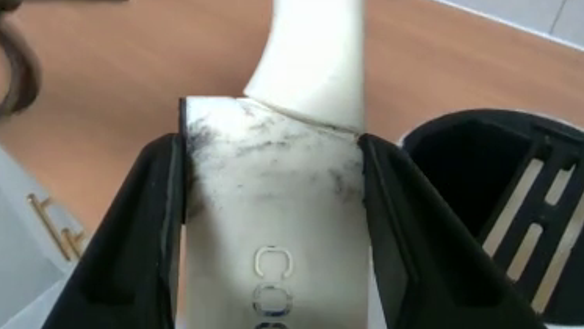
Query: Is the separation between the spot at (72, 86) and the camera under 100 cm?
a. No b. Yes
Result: b.
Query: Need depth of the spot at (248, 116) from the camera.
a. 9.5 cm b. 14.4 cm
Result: b.
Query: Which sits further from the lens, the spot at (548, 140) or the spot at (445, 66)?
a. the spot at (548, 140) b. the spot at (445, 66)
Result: b.
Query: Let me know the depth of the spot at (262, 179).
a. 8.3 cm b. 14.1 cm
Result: b.
